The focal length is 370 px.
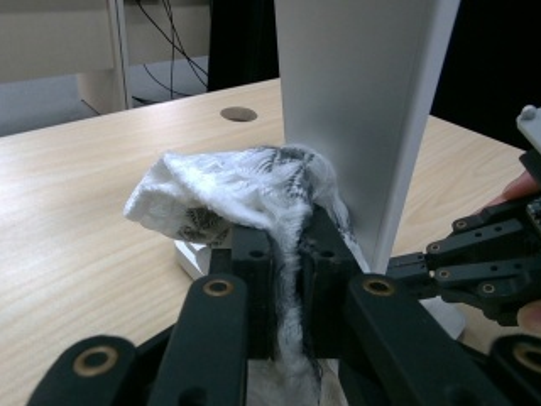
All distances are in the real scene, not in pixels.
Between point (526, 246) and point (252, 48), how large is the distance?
1455 millimetres

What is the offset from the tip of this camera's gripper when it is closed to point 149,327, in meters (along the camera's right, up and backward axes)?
(-0.075, -0.067, -0.102)

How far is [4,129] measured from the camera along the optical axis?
169.6cm

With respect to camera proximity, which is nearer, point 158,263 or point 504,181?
point 158,263

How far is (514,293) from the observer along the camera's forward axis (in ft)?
0.582

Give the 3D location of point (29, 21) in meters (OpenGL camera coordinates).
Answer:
(-0.861, 0.650, -1.247)

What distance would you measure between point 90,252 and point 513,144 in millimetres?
1193

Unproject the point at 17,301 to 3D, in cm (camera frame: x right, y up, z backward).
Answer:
(-15.7, -6.1, -21.6)

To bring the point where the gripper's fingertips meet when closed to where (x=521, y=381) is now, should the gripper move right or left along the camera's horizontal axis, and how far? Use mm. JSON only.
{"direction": "right", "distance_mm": 33}

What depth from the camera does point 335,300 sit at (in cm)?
8.0

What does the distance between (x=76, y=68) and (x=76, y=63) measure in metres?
0.021

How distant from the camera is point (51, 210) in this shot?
0.942ft

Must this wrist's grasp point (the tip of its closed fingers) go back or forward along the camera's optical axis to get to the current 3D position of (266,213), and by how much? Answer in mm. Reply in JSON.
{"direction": "back", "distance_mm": 19}

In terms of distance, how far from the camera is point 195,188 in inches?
4.22

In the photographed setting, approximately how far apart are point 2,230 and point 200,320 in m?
0.277

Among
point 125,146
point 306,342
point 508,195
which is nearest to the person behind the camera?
point 306,342

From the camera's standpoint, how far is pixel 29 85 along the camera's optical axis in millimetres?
2120

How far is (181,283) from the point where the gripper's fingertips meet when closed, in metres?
0.154

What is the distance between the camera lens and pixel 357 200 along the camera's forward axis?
117 millimetres

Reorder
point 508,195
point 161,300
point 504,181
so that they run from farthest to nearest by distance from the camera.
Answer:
point 504,181 → point 161,300 → point 508,195

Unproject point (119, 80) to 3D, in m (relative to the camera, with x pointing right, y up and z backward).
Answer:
(-0.678, 0.548, -1.595)

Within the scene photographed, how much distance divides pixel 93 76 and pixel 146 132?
5.416ft

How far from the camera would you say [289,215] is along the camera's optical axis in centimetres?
9.3

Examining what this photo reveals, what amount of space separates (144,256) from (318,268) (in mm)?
212

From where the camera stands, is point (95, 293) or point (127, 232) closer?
point (95, 293)

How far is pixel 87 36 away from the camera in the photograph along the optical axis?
141.2 centimetres

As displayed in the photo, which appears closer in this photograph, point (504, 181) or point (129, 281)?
point (129, 281)
